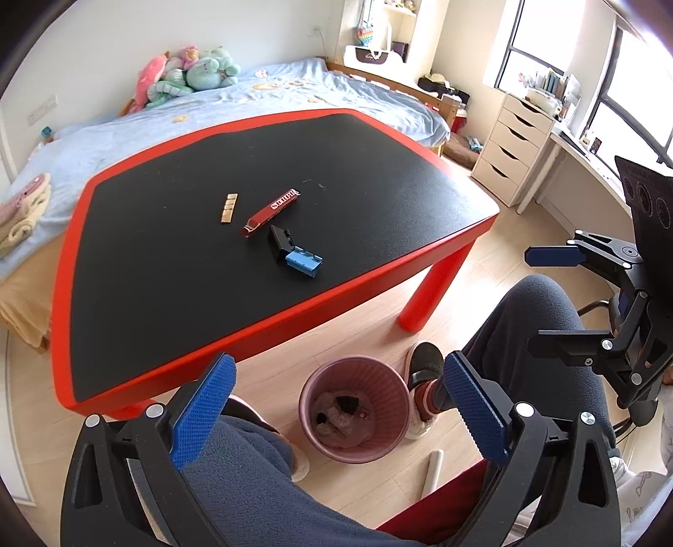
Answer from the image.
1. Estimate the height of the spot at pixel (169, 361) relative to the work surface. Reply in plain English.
Measured up from the work surface, the spot at pixel (169, 361) is at 0.0 cm.
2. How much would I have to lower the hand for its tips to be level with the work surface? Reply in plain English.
To bring its tips level with the work surface, the hand must descend 8.2 cm.
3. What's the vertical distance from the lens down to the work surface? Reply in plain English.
The lens's height over the work surface is 20.8 cm.
